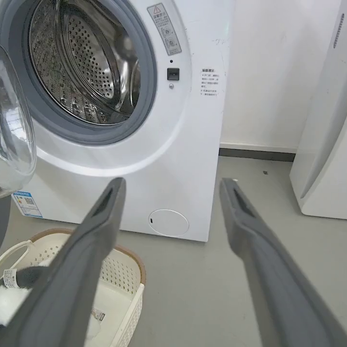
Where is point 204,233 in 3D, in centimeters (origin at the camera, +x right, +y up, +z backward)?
(8.6, -16.6, -66.2)

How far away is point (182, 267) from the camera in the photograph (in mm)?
654

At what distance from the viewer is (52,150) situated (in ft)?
1.957

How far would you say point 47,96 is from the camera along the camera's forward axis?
0.586m

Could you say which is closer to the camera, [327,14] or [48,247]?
[48,247]

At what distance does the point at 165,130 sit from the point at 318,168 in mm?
498

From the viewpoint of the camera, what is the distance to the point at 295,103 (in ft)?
2.933

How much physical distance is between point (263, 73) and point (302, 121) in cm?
25.0

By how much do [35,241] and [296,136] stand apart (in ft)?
3.212

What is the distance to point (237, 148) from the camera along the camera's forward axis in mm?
1051

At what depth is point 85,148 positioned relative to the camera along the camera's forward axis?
22.61 inches

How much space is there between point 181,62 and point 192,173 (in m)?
0.234

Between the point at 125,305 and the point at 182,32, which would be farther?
the point at 125,305

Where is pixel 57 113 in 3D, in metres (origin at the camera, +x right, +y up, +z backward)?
(-0.297, 0.154, -0.596)

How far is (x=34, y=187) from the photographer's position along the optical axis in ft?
2.190

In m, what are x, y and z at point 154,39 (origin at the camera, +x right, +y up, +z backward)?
(-0.033, 0.234, -0.407)

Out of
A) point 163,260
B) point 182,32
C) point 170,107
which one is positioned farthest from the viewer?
point 163,260

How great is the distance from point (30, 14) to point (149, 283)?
0.667 m

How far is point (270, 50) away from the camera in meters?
0.806

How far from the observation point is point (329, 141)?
0.649 m

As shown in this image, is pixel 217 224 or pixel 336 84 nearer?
pixel 336 84

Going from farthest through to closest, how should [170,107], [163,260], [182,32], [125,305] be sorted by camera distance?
1. [163,260]
2. [125,305]
3. [170,107]
4. [182,32]

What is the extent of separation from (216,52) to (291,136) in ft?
2.359
